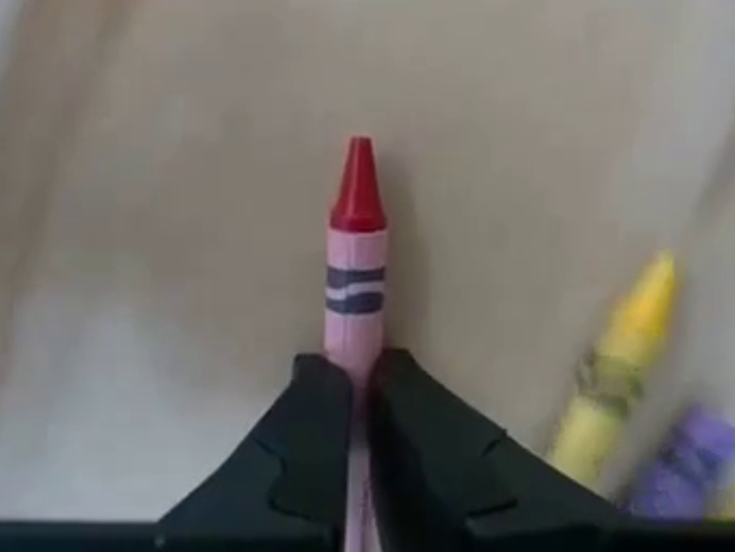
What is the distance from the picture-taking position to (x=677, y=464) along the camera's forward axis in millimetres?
120

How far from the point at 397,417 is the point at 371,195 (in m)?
0.030

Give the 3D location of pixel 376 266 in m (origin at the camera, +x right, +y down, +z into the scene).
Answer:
(0.001, -0.001, 0.097)

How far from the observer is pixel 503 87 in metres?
0.099

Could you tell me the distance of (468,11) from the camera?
0.095m

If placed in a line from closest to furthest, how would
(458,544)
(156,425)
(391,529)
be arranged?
(458,544), (391,529), (156,425)

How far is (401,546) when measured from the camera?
0.260 feet

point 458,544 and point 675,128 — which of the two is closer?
point 458,544

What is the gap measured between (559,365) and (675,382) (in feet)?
0.066

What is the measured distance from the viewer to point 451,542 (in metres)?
0.063

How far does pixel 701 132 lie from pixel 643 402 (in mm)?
43

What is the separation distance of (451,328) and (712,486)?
0.053 metres

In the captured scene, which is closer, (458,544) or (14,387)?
(458,544)

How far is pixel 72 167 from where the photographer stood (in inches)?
3.59

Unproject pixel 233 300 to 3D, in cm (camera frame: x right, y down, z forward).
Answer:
(-2.0, 0.4, 10.1)

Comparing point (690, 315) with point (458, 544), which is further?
point (690, 315)

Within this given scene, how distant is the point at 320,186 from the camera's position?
0.098 metres

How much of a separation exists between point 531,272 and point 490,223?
0.010m

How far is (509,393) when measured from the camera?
0.369 feet

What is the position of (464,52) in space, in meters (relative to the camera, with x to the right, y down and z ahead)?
(0.013, -0.030, 0.096)

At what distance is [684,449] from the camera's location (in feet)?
0.393

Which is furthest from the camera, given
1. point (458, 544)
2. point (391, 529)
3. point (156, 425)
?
point (156, 425)

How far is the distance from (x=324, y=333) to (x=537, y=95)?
0.148 ft
